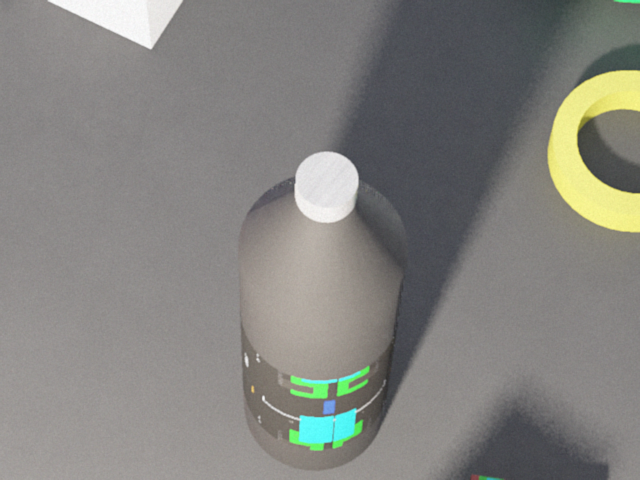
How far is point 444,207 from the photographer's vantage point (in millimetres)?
1276

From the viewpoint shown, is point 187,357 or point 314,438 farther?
point 187,357

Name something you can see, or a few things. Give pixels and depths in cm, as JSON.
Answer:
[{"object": "bottle", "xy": [319, 313], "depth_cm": 98.2}]

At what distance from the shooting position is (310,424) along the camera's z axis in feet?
3.678

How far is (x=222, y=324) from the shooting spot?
1.238m

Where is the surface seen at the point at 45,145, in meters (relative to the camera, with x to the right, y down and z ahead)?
(-0.182, -0.062, 1.289)

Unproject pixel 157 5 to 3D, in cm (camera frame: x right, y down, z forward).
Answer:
(-10.8, -15.5, 129.2)

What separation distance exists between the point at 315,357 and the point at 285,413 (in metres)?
0.099

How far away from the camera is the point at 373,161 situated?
1.289 metres

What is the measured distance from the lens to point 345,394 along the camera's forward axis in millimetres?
1083

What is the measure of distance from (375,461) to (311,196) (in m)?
0.316

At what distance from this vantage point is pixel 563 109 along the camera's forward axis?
4.203 ft

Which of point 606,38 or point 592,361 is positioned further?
point 606,38

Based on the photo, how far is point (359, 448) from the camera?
1.189 m

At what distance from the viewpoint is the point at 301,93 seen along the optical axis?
1.309 m

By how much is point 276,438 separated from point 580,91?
1.045ft

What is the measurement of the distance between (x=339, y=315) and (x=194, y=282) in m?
0.281

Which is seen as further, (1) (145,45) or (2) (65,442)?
(1) (145,45)
